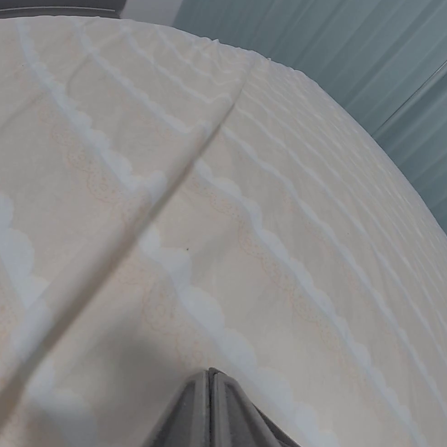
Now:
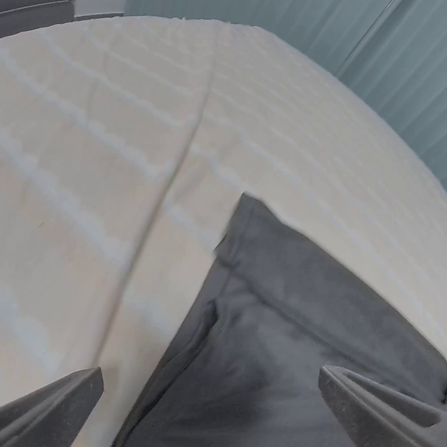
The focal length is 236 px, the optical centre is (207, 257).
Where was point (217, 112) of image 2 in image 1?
[220, 168]
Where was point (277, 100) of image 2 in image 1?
[314, 159]
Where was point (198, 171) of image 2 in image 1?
[139, 300]
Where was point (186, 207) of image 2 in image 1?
[84, 395]
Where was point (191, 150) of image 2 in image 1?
[141, 245]
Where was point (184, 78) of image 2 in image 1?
[187, 106]
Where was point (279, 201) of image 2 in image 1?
[290, 364]
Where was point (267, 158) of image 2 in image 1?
[287, 265]
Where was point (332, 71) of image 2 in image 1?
[369, 131]
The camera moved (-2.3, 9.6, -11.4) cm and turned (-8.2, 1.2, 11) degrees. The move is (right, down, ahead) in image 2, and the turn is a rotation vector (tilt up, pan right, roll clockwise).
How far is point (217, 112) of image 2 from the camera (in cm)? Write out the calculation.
Match in image 1: (220, 168)
Lens distortion: too large to triangulate
Depth by eye ≈ 29.0 cm
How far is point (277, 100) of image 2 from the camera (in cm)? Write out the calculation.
Match in image 1: (314, 159)
Lens distortion: too large to triangulate
Depth by eye ≈ 38.8 cm
